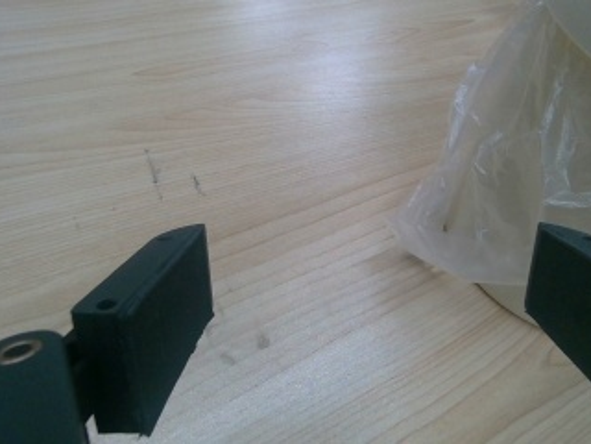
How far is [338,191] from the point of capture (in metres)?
0.242

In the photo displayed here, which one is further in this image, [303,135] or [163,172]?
[303,135]

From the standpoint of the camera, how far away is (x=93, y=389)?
6.7 cm

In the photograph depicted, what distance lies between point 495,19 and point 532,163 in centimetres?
33.7

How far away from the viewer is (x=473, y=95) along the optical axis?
6.96 inches

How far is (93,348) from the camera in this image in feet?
0.215

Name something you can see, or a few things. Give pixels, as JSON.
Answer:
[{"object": "clear plastic bag", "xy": [529, 176]}]

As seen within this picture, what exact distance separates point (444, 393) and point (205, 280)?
13.5 centimetres

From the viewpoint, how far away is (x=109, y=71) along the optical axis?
296 millimetres

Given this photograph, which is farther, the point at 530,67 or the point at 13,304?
the point at 13,304

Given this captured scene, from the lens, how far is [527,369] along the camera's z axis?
0.184 meters

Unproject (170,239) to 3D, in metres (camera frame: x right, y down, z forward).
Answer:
(-0.027, 0.004, 0.090)

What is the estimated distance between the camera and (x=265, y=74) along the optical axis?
307 mm

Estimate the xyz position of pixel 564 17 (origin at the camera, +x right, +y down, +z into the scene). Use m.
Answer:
(0.088, -0.067, 0.123)

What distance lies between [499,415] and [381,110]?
0.210 meters

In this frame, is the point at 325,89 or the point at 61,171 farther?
the point at 325,89

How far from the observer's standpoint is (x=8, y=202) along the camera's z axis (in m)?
0.222

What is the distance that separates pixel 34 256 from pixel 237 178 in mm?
109
